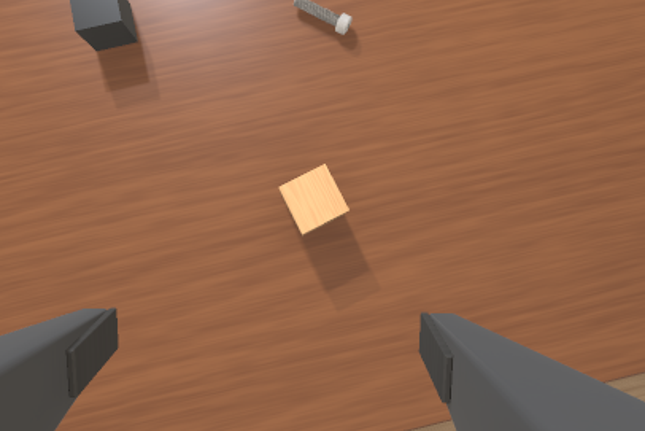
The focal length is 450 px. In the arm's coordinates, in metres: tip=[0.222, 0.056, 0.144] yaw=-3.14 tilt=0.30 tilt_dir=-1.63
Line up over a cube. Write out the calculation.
Cube: at (102, 15)
Where the gripper would land: (290, 276)
Gap right in the image ≈ -0.147 m
Gap up in the image ≈ 0.193 m
Image right, in the arm's axes = (cos(yaw), sin(yaw)) = (cos(-3.14), sin(-3.14)) = (-1.000, -0.002)
Image up, in the arm's axes = (-sin(yaw), cos(yaw)) = (0.002, -1.000)
Move = gap right · image right + gap up · image up = -0.147 · (-1.000, -0.002) + 0.193 · (0.002, -1.000) = (0.147, -0.193) m
Goal = tip + move = (0.222, 0.056) + (0.147, -0.193) = (0.369, -0.137) m
Distance to move = √(0.147² + (-0.193)²) = 0.243 m
Lined up before moving (within 0.02 m)? 0.243 ≥ 0.02, so no
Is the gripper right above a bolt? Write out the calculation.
Bolt: at (324, 15)
Where the gripper would land: (290, 276)
Gap right in the image ≈ 0.023 m
Gap up in the image ≈ 0.211 m
Image right, in the arm's axes = (cos(yaw), sin(yaw)) = (cos(-3.14), sin(-3.14)) = (-1.000, -0.002)
Image up, in the arm's axes = (-sin(yaw), cos(yaw)) = (0.002, -1.000)
Move = gap right · image right + gap up · image up = 0.023 · (-1.000, -0.002) + 0.211 · (0.002, -1.000) = (-0.023, -0.211) m
Goal = tip + move = (0.222, 0.056) + (-0.023, -0.211) = (0.199, -0.155) m
Distance to move = √((-0.023)² + (-0.211)²) = 0.212 m
Lined up (within 0.02 m)? 0.212 ≥ 0.02, so no
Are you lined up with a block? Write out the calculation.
Block: at (313, 199)
Where the gripper would land: (290, 276)
Gap right in the image ≈ 0.016 m
Gap up in the image ≈ 0.055 m
Image right, in the arm's axes = (cos(yaw), sin(yaw)) = (cos(-3.14), sin(-3.14)) = (-1.000, -0.002)
Image up, in the arm's axes = (-sin(yaw), cos(yaw)) = (0.002, -1.000)
Move = gap right · image right + gap up · image up = 0.016 · (-1.000, -0.002) + 0.055 · (0.002, -1.000) = (-0.016, -0.055) m
Goal = tip + move = (0.222, 0.056) + (-0.016, -0.055) = (0.206, 0.001) m
Distance to move = √((-0.016)² + (-0.055)²) = 0.057 m
Lined up (within 0.02 m)? 0.057 ≥ 0.02, so no
